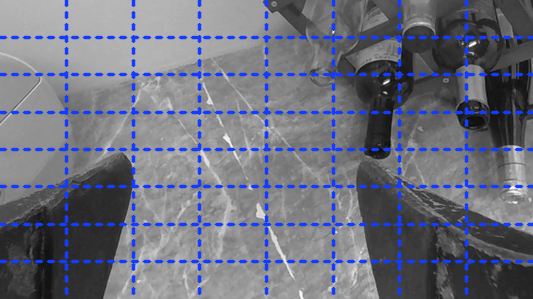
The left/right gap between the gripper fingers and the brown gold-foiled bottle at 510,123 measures 30.4 centimeters to the right.
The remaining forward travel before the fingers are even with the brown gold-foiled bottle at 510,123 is 21.7 centimeters.
